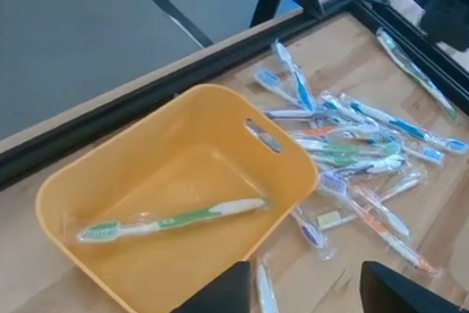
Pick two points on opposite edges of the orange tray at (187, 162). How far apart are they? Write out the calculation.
Real span ≈ 21.4 cm
Edge pixels: (78, 265), (278, 128)
Apparent span = √((278 - 78)² + (265 - 128)²) = 242 px
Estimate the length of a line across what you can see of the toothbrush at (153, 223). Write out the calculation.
Real span ≈ 17.7 cm
Edge pixels: (77, 236), (266, 206)
Apparent span = √((266 - 77)² + (236 - 206)²) = 191 px
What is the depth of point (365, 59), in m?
0.582
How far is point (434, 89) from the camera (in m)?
0.603
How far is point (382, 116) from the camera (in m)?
0.524
